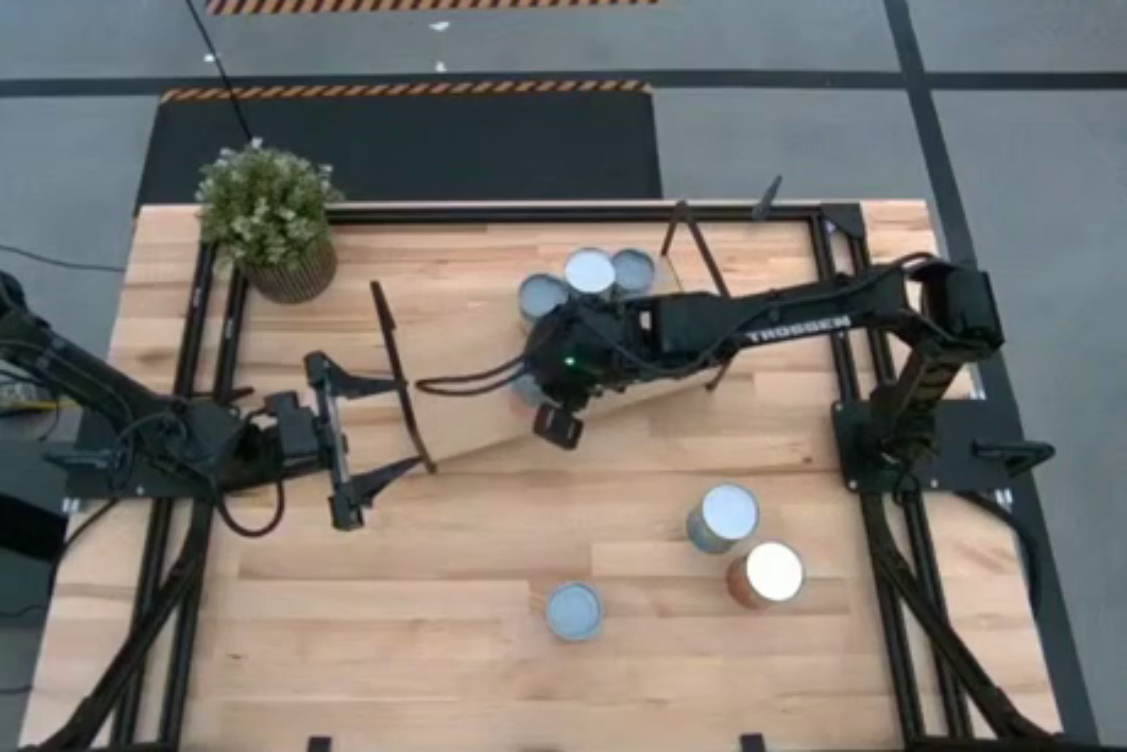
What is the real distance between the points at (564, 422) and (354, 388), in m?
0.232
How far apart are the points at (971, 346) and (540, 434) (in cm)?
42.6
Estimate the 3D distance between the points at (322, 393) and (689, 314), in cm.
38.1
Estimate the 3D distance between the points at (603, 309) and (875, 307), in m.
0.327
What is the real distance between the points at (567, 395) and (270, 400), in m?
0.323
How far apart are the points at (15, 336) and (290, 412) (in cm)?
26.0
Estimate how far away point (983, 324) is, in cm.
67.3
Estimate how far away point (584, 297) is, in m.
0.918
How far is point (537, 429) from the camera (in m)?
0.855
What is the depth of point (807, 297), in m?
0.703
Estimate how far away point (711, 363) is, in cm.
75.6
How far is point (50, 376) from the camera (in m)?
0.731
